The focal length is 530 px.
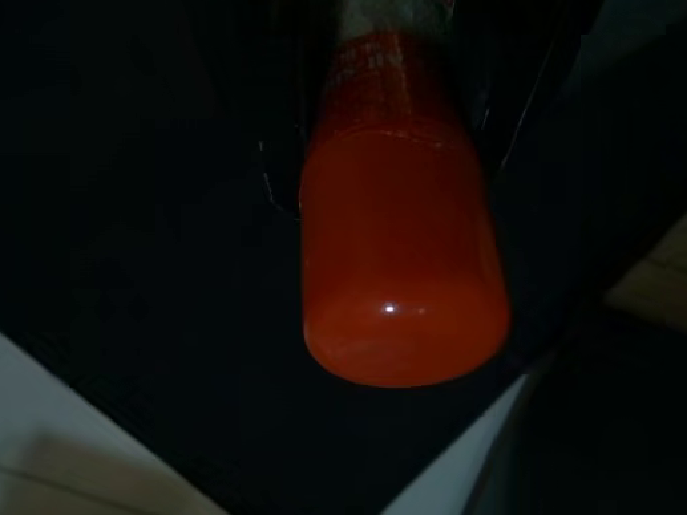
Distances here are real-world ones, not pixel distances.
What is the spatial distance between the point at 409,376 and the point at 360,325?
0.041ft

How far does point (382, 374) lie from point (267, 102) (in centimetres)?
3.9

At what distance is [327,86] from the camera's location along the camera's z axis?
7.3cm

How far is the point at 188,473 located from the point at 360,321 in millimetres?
728

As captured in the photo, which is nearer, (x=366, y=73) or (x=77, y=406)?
(x=366, y=73)

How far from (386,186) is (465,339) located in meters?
0.021

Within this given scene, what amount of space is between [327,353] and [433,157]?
0.091 feet

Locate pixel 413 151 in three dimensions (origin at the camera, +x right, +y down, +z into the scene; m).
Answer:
(0.008, -0.013, 0.065)

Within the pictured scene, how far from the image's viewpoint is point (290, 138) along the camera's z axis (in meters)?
0.072

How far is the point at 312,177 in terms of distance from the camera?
0.068 meters

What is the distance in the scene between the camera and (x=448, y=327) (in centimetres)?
6.3

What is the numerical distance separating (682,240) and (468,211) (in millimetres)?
767

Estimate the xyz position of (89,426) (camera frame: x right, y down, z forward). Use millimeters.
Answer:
(-333, 222, 671)

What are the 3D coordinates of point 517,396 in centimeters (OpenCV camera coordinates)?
(23.7, 18.9, 72.0)

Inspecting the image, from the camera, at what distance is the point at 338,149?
0.218 ft

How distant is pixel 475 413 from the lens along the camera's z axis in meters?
0.719

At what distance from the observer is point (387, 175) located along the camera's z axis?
6.4cm

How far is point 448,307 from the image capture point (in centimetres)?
6.2

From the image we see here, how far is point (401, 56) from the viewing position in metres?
0.071

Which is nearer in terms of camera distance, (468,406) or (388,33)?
(388,33)

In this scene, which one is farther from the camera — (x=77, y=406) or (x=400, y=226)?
(x=77, y=406)
